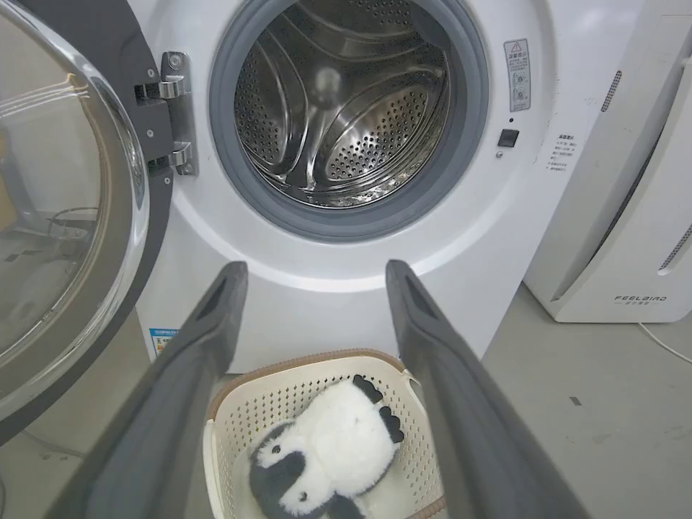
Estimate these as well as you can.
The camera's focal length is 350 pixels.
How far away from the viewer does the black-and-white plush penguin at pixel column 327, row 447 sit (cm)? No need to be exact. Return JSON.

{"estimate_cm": 47}

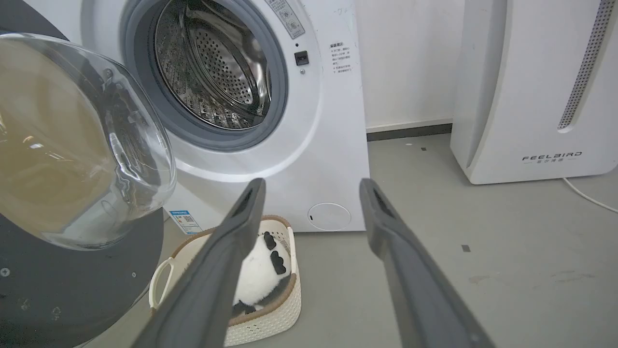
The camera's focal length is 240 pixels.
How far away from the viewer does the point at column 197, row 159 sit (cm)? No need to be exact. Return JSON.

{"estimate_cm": 60}

